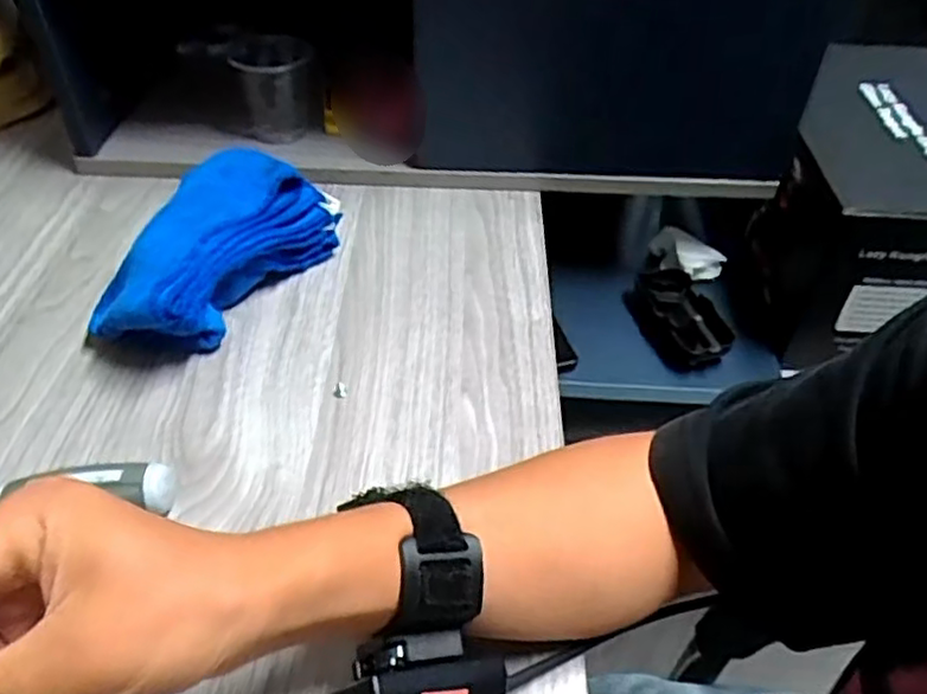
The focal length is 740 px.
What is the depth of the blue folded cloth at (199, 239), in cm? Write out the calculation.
Edge pixels: (288, 163), (142, 348)
True size ≈ 16.5 cm
Size in the image = √((288 − 142)² + (348 − 163)²) = 236 px
Depth = focal length × true size / size in the image = 740 × 16.5 / 236 = 51.7 cm
